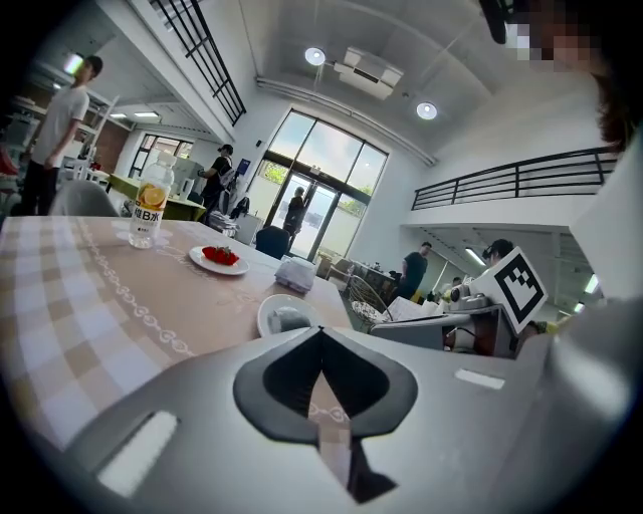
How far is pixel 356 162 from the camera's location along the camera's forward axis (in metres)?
4.114

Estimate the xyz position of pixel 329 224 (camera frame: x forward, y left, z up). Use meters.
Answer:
(4.351, -0.227, 0.871)

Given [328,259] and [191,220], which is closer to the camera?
[191,220]

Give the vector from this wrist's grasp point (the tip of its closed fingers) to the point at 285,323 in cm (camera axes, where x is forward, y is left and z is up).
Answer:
(10.3, 6.1, -5.2)

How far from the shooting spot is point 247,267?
0.373 m

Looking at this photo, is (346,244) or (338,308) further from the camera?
(346,244)

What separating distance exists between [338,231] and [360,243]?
2.407 feet

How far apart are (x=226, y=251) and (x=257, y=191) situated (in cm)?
437.1

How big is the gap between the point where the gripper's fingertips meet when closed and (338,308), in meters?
0.313

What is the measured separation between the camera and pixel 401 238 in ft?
14.302

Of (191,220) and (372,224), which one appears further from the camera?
(372,224)

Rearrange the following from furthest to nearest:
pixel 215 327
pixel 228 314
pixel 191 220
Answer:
pixel 191 220 > pixel 228 314 > pixel 215 327

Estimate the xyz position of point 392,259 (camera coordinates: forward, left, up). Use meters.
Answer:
(4.402, -2.182, -0.164)

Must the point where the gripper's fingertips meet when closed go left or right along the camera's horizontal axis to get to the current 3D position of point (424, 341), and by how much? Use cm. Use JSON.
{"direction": "right", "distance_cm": 8.6}

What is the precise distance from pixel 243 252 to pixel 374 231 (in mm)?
4253

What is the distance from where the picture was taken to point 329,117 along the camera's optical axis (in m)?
3.689

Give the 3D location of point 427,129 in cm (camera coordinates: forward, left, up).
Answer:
(328.7, -327.0, 386.7)

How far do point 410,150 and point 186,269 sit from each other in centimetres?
566.2

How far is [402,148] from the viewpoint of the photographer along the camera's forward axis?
3.940 m

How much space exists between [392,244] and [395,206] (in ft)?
3.865

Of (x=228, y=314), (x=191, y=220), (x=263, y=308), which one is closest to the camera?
(x=228, y=314)

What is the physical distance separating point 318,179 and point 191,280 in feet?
14.687

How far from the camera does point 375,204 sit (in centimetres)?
418.7

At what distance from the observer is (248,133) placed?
132.32 inches

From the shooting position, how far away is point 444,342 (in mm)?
100

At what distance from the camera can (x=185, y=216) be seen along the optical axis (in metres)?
1.187

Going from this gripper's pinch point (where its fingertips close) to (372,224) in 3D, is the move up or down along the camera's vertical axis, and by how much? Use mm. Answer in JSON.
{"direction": "up", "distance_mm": 926}
